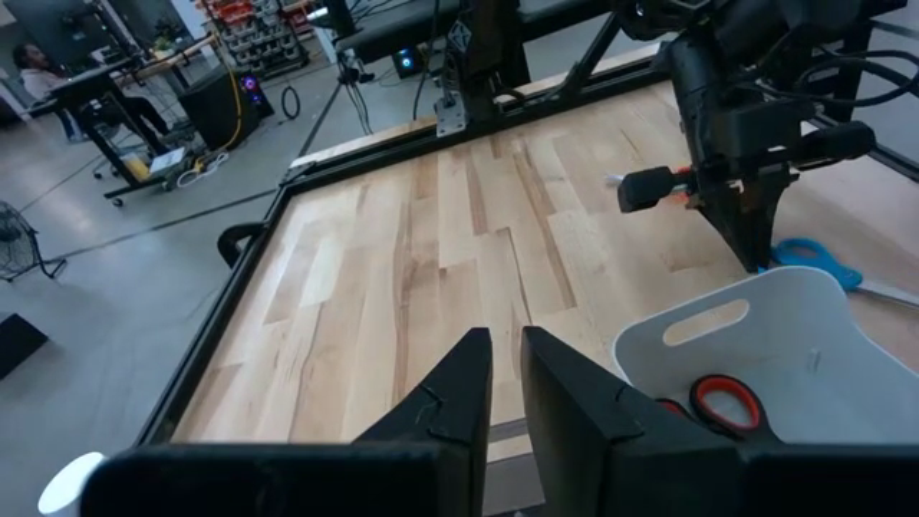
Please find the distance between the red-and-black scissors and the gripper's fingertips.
25.4 centimetres.
